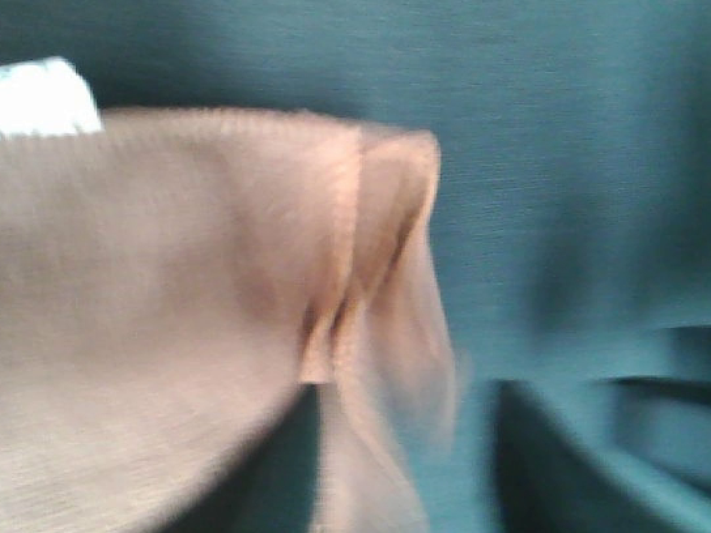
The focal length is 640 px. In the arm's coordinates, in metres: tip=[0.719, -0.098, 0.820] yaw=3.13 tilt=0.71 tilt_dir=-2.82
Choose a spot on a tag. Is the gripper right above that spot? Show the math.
Tag: at (41, 98)
Spot straight below the gripper: (216, 334)
Error right in the picture: about -0.040 m
Error up in the picture: about 0.062 m
Picture right, in the arm's axes = (cos(yaw), sin(yaw)) = (cos(3.13), sin(3.13)) = (-1.000, 0.012)
Picture up, in the arm's axes = (-sin(yaw), cos(yaw)) = (-0.012, -1.000)
Move = error right * picture right + error up * picture up = -0.040 * (-1.000, 0.012) + 0.062 * (-0.012, -1.000) = (0.039, -0.062) m
Goal = tip + move = (0.719, -0.098) + (0.039, -0.062) = (0.758, -0.160) m
Length of the move = sqrt(0.039^2 + (-0.062)^2) = 0.073 m
Lined up (within 0.02 m)? 0.073 >= 0.02, so no
